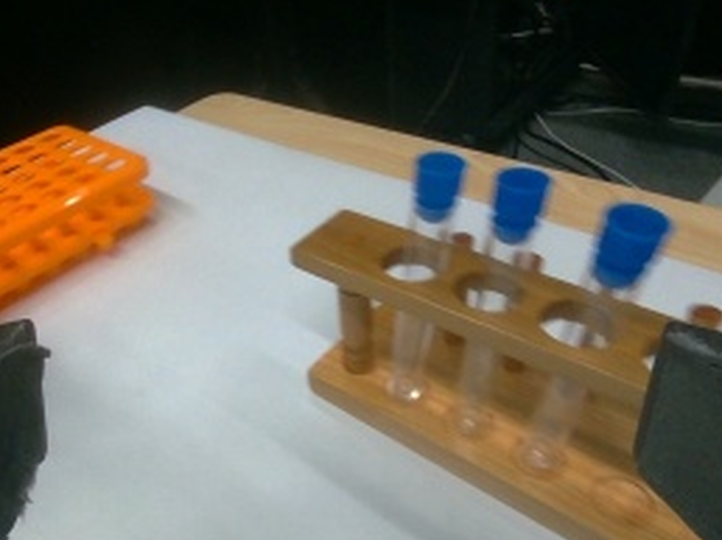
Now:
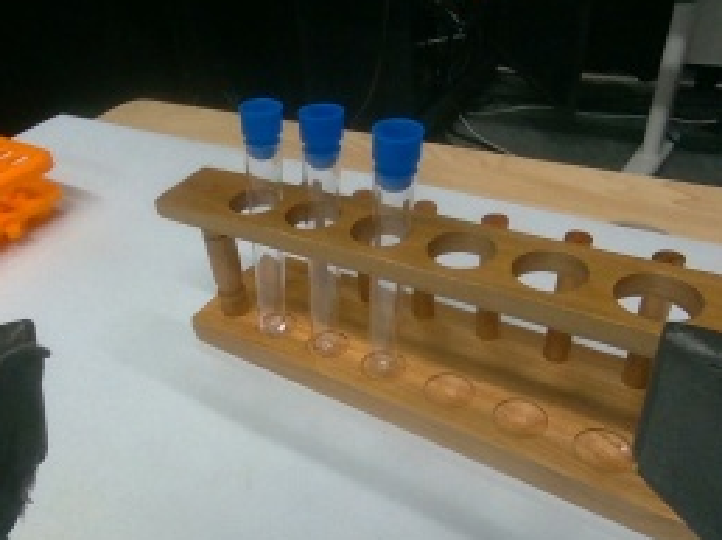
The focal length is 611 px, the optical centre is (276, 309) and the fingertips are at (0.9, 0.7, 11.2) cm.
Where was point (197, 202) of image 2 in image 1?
[339, 257]
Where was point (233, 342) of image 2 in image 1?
[355, 404]
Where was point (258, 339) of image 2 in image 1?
[387, 406]
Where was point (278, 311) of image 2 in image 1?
[411, 376]
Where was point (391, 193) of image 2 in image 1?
[608, 287]
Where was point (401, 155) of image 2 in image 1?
[637, 253]
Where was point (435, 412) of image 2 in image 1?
[603, 525]
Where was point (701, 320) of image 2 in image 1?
out of view
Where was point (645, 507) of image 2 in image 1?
out of view
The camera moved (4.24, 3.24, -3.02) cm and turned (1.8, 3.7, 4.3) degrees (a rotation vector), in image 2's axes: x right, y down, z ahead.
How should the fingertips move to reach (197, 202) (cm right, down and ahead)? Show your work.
In image 1: (339, 257)
Lens distortion: small
Without the rotation = (339, 257) rotated by (-1.8, -3.7, -4.3) degrees = (296, 273)
Disparity in x = 296 − 197 = 99 px
Pixels from centre = 296 − 276 = 20 px
Depth = (focal length × move right − pixels from centre × move ahead) ÷ disparity = (611 × 4.24 − 20 × (-3.02)) ÷ 99 = (2590.64 − (-60.4)) ÷ 99 = 2651.04 ÷ 99 = 26.8 cm
Right of the camera = (x − centre x) × depth ÷ focal length = (197 − 276) × 26.8 ÷ 611 = -3.5 cm
Down from the camera = (y − centre y) × depth ÷ focal length = (202 − 309) × 26.8 ÷ 611 = -4.7 cm
From the fingertips = (right, down, depth) − fingertips = (-3.5, -4.7, 26.8) − (0.9, 0.7, 11.2) = (-4.4, -5.4, 15.6) cm
Would the fingertips close on that exact spot? no
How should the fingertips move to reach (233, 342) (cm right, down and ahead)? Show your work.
In image 1: (355, 404)
Lens distortion: small
Without the rotation = (355, 404) rotated by (-1.8, -3.7, -4.3) degrees = (323, 418)
Disparity in x = 323 − 233 = 90 px
Pixels from centre = 323 − 276 = 47 px
Depth = (focal length × move right − pixels from centre × move ahead) ÷ disparity = (611 × 4.24 − 47 × (-3.02)) ÷ 90 = (2590.64 − (-141.94)) ÷ 90 = 2732.58 ÷ 90 = 30.4 cm
Right of the camera = (x − centre x) × depth ÷ focal length = (233 − 276) × 30.4 ÷ 611 = -2.1 cm
Down from the camera = (y − centre y) × depth ÷ focal length = (342 − 309) × 30.4 ÷ 611 = 1.6 cm
From the fingertips = (right, down, depth) − fingertips = (-2.1, 1.6, 30.4) − (0.9, 0.7, 11.2) = (-3.0, 0.9, 19.2) cm
Would the fingertips close on that exact spot? no
